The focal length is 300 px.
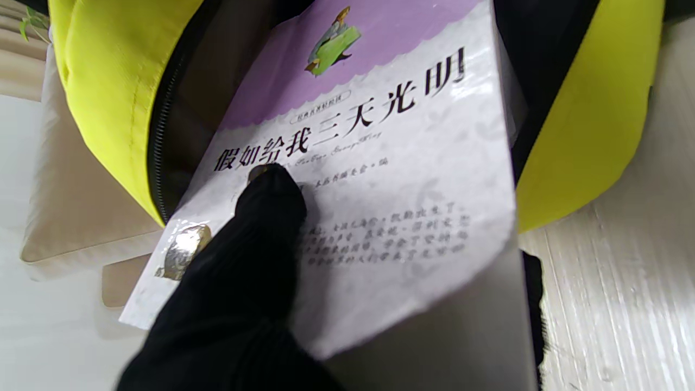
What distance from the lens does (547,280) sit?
180 mm

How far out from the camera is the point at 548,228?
0.180 m

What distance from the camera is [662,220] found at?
5.40 inches

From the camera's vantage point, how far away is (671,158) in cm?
13.4

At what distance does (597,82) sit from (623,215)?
75mm

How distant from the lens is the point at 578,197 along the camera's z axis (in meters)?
0.145

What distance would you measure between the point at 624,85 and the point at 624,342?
126mm

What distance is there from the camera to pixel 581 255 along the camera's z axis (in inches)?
6.51

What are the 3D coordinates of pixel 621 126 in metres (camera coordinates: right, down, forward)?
(0.127, -0.033, 0.128)

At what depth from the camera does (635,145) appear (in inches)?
5.25

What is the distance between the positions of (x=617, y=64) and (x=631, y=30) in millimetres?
13

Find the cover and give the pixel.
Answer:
(380, 163)

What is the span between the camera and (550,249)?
179mm

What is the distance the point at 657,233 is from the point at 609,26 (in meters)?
0.099

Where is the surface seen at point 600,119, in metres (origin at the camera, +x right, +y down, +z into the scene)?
(0.116, -0.035, 0.126)
